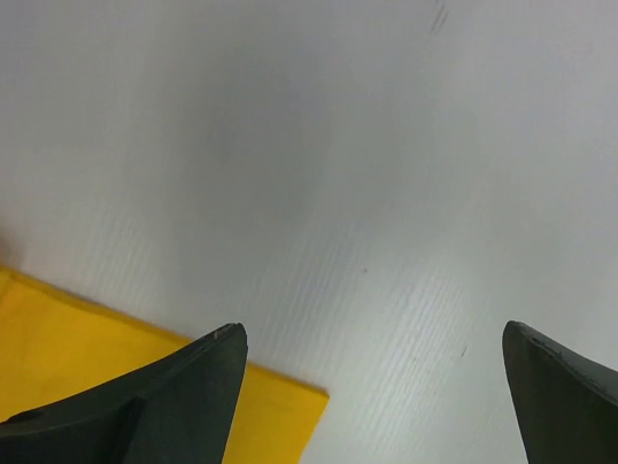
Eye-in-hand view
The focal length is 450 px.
<question>Am I, at my fingertips, closer than 10 in to the yellow placemat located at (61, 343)?</question>
<answer>Yes.</answer>
